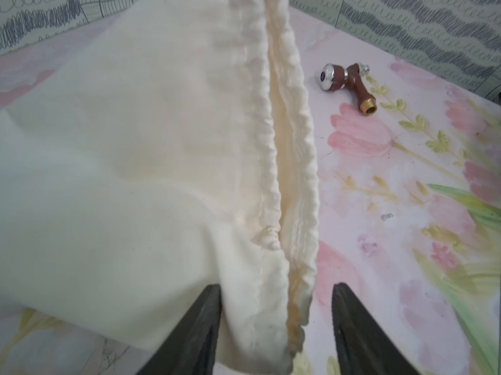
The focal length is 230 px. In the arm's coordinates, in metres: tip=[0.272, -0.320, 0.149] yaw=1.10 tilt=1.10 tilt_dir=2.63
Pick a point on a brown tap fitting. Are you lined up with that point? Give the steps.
Brown tap fitting: at (344, 80)
Going straight down, the gripper lands at: (276, 296)
Error right in the picture ≈ 0.122 m
Error up in the picture ≈ 0.317 m
Picture right, in the arm's axes = (cos(yaw), sin(yaw)) = (cos(1.10), sin(1.10)) = (0.454, 0.891)
Picture up, in the arm's axes = (-sin(yaw), cos(yaw)) = (-0.891, 0.454)
Move = error right * picture right + error up * picture up = 0.122 * (0.454, 0.891) + 0.317 * (-0.891, 0.454) = (-0.227, 0.253) m
New position = tip + move = (0.272, -0.320) + (-0.227, 0.253) = (0.045, -0.067) m
Length of the move = sqrt((-0.227)^2 + 0.253^2) = 0.340 m
Lined up (within 0.02 m)? 0.340 >= 0.02, so no
